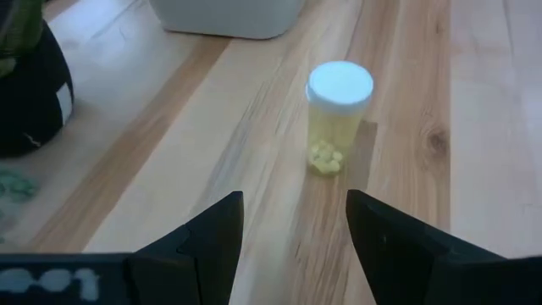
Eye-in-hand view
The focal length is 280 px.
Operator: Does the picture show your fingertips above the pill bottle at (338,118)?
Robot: no
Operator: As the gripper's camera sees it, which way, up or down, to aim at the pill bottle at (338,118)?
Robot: up
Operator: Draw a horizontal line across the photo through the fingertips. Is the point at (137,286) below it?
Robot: yes
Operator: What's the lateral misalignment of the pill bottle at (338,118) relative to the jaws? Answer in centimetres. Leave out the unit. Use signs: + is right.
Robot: 1.9
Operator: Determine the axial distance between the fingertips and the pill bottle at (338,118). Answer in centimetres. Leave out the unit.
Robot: 2.6
